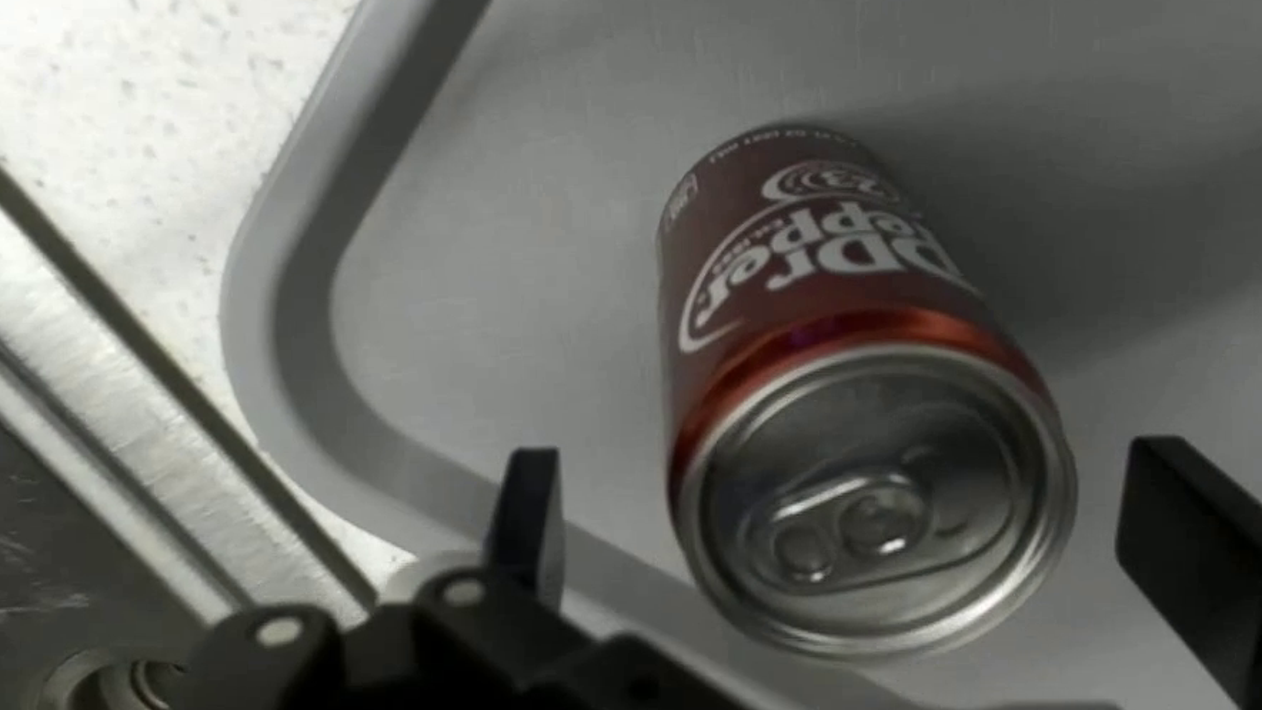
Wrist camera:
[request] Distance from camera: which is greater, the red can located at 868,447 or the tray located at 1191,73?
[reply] tray
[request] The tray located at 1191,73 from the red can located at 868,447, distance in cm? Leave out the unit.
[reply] 13.8
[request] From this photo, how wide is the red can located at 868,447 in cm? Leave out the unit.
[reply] 5.1
